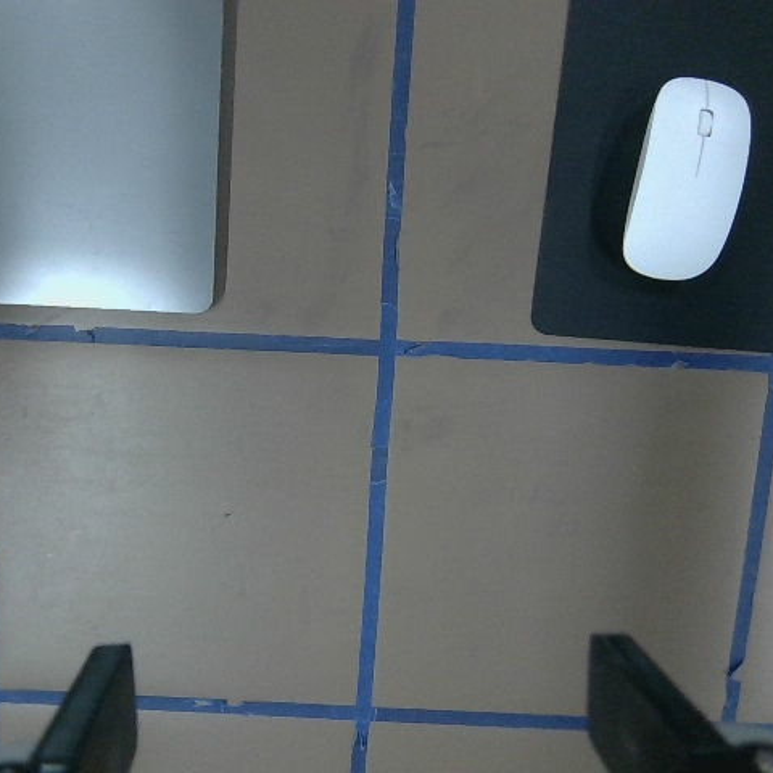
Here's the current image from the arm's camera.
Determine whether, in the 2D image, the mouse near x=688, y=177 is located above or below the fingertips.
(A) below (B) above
B
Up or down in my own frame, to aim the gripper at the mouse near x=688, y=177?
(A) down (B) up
B
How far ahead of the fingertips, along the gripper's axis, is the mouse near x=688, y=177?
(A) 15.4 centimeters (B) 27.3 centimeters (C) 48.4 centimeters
B
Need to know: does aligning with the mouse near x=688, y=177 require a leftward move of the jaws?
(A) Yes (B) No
B
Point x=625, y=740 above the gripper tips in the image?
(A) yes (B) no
B
